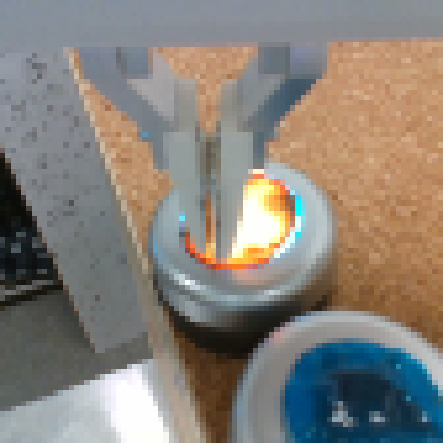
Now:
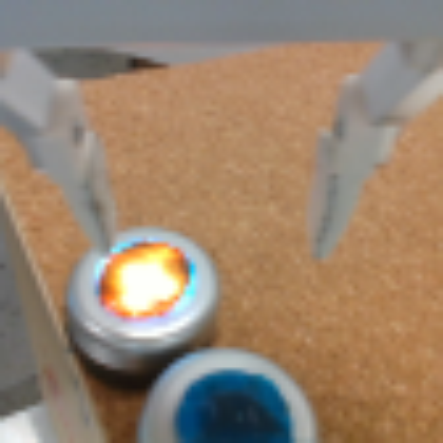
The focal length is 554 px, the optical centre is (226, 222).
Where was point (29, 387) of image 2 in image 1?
[148, 339]
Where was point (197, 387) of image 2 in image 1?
[310, 360]
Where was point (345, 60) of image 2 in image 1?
out of view
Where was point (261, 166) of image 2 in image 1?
[394, 89]
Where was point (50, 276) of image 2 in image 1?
[139, 218]
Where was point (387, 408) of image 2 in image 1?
out of view
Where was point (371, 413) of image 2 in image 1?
out of view
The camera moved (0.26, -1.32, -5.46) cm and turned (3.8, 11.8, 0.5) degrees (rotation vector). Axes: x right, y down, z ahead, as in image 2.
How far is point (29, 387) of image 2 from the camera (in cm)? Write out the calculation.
Same point in image 1: (148, 339)
Lens distortion: small
Corrected for the turn = (148, 339) rotated by (-3.8, -11.8, -0.5) degrees = (25, 387)
Disparity in x = 25 - 29 = -4 px, too small to triangulate
Estimated depth ~ 154.8 cm
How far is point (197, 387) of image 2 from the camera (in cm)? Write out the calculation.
Same point in image 1: (310, 360)
Lens distortion: small
Corrected for the turn = (310, 360) rotated by (-3.8, -11.8, -0.5) degrees = (197, 398)
Disparity in y = 398 - 387 = 11 px
Pixels from centre = 398 - 222 = 176 px
Depth = (focal length * move down - pixels from centre * move ahead) / disparity = (554 * (-1.32) - 176 * (-5.46)) / 11 = (-731.28 - (-960.96)) / 11 = 229.68 / 11 = 20.9 cm
